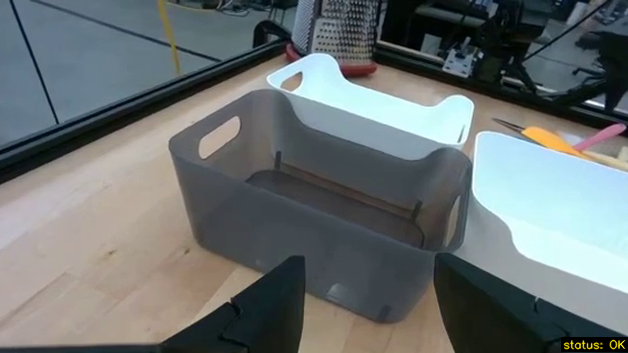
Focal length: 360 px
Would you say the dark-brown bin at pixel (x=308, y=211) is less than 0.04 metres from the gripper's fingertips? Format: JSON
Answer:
{"result": false}
